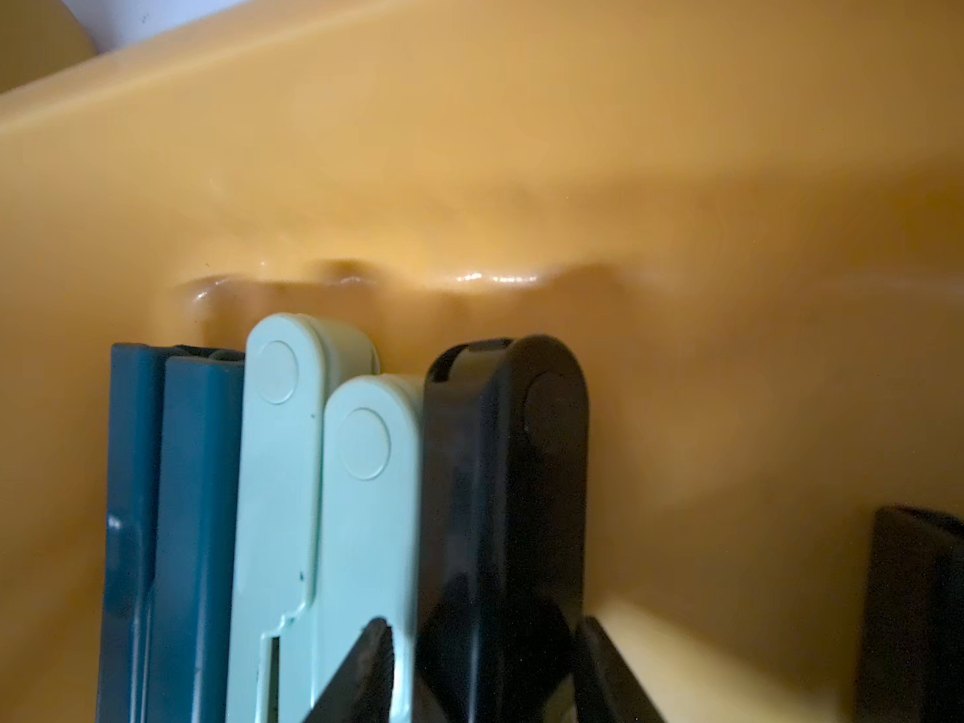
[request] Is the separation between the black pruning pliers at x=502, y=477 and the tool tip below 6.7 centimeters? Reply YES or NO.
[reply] YES.
